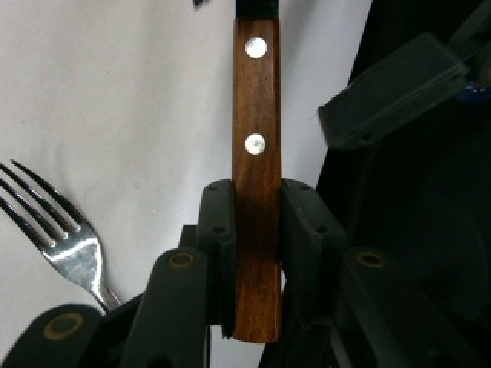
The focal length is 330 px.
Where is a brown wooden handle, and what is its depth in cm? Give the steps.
Location: (257, 72)
Endpoints: (232, 181), (280, 181)
Apparent size = 280 − 232 = 48 px
Actual size ≈ 1.2 cm
Distance = focal length × actual size / apparent size = 330 × 1.2 / 48 = 8.2 cm
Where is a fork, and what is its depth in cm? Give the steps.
Location: (69, 249)
Endpoints: (39, 248), (77, 210)
Apparent size = √((77 − 39)² + (248 − 210)²) = 54 px
Actual size ≈ 2.4 cm
Distance = focal length × actual size / apparent size = 330 × 2.4 / 54 = 14.7 cm
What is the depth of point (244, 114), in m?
0.08
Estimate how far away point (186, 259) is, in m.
0.07
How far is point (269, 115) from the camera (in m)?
0.08
